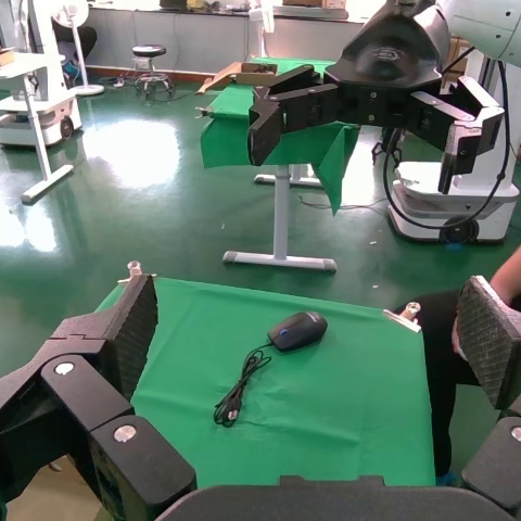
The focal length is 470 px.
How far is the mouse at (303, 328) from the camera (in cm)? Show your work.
True size ~ 10.5 cm
Endpoints: (272, 344), (325, 318)
Apparent size = sqrt((325 - 272)**2 + (344 - 318)**2) = 59 px
Depth = focal length * true size / apparent size = 470 * 10.5 / 59 = 83.6 cm
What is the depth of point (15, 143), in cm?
391.6
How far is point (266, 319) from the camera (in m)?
0.867
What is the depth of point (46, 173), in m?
3.306
